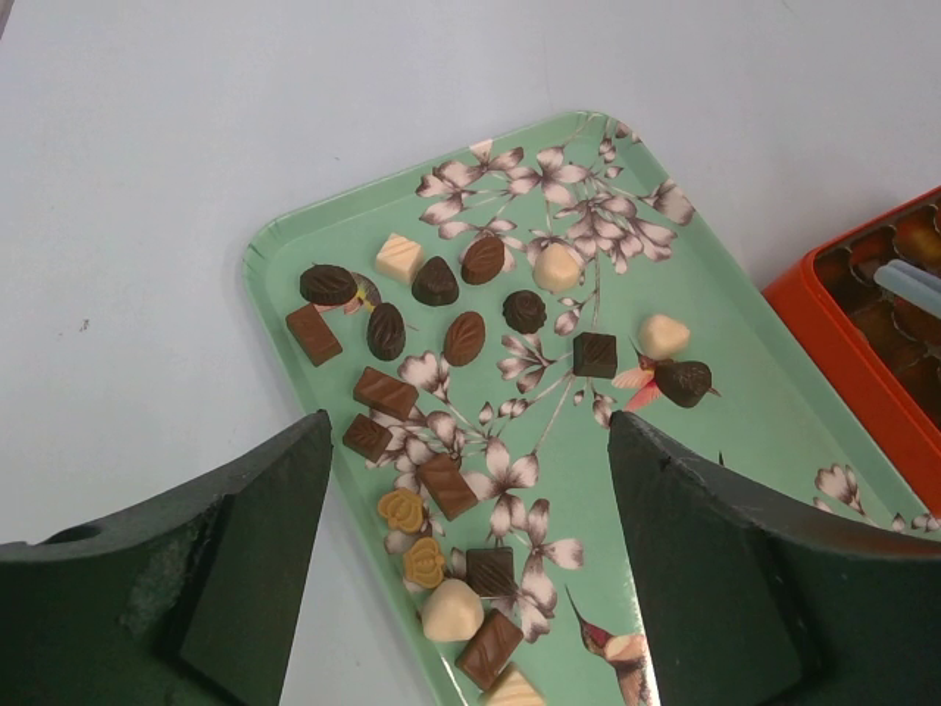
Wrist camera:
(1) Along the viewing direction, how far away is the dark heart-shaped chocolate seen at [684, 383] (millimeters)?
Solution: Approx. 360 mm.
(2) Along the viewing direction, how far away is the flowery green tray (millimeters)?
Solution: Approx. 432 mm.
(3) How wide does the dark heart-shaped chocolate seen at [684, 383] measure (millimeters)?
Solution: Approx. 32 mm.
(4) How far apart, point to point, are the dark heart-shaped chocolate seen at [684, 383] and the flowery green tray seen at [574, 180] (millimeters)?
Solution: Approx. 176 mm.
